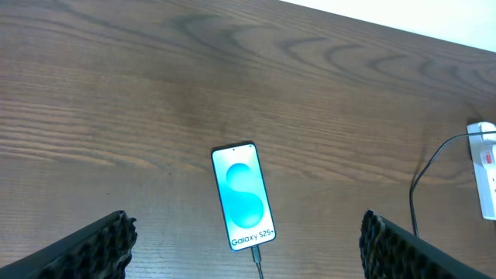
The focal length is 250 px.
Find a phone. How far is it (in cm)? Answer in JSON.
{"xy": [249, 221], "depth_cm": 39.0}
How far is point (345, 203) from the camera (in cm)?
44.8
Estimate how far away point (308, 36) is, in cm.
50.2
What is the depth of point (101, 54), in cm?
39.4
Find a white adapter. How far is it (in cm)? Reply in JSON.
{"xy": [483, 142], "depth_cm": 52.7}
